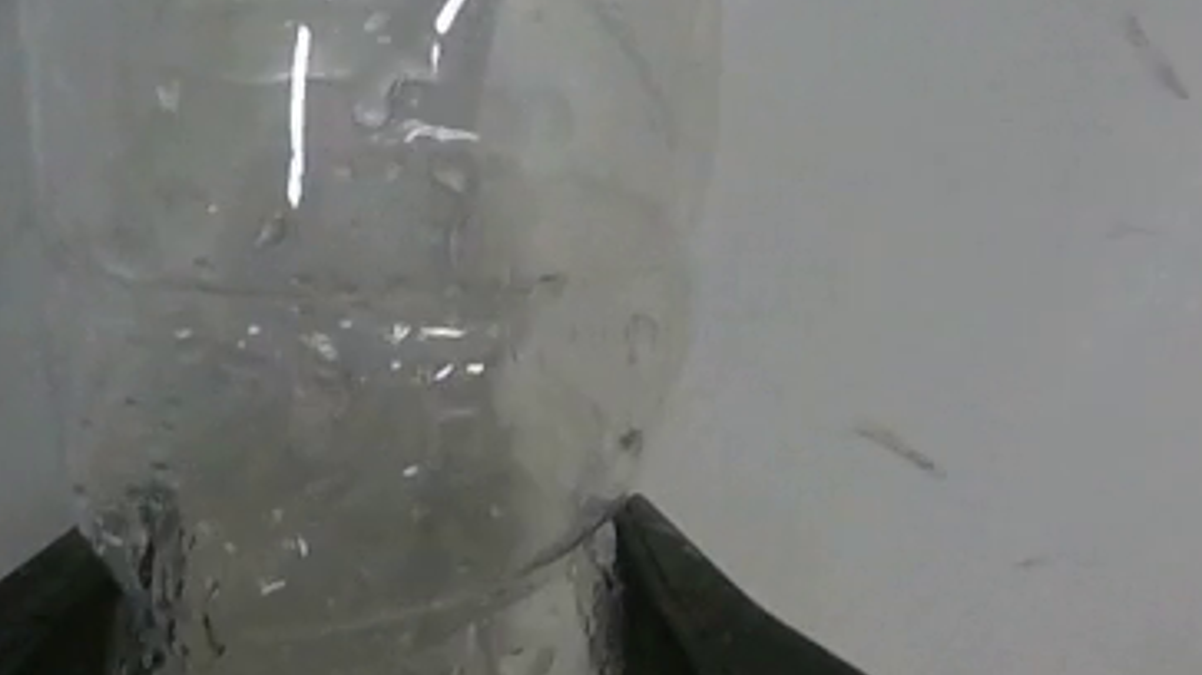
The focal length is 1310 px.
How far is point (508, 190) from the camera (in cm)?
14.5
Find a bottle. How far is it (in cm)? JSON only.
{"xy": [372, 18], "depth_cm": 13.6}
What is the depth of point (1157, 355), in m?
0.188
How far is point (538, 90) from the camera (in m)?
0.145
